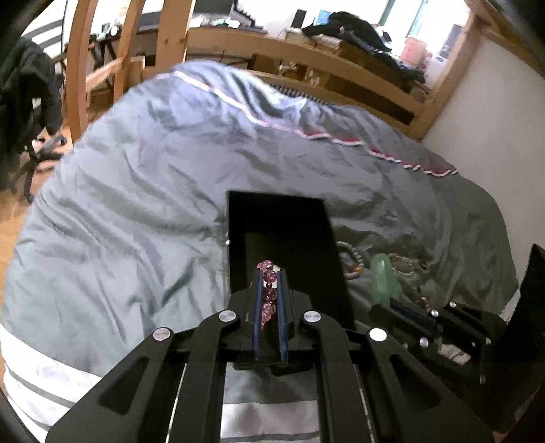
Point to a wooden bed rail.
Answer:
[306,44]

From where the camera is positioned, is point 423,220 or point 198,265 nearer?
point 198,265

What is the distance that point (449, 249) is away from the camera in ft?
1.165

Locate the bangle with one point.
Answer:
(358, 269)

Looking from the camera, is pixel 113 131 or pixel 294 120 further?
pixel 294 120

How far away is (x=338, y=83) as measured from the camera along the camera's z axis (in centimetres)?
66.7

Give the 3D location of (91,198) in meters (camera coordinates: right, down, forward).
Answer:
(-0.220, -0.035, 0.186)

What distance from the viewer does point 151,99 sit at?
260 mm

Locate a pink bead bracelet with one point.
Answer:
(267,296)

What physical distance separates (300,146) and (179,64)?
339 mm

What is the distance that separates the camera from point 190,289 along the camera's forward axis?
8.35 inches

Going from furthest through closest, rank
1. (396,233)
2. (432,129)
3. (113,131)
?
(432,129), (396,233), (113,131)

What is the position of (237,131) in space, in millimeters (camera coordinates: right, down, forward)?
(-62, -180, 363)

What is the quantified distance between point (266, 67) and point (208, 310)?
5.532ft

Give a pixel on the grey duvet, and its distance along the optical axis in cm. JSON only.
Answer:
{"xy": [136, 190], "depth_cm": 21.9}

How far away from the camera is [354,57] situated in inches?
22.09

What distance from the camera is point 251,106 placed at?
15.92 inches

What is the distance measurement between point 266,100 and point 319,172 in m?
0.224

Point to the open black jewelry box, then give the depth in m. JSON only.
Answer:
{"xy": [258, 218], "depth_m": 0.253}

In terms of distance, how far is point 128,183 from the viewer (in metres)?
0.216

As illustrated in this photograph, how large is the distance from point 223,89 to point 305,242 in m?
0.347

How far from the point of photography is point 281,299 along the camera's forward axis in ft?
0.300
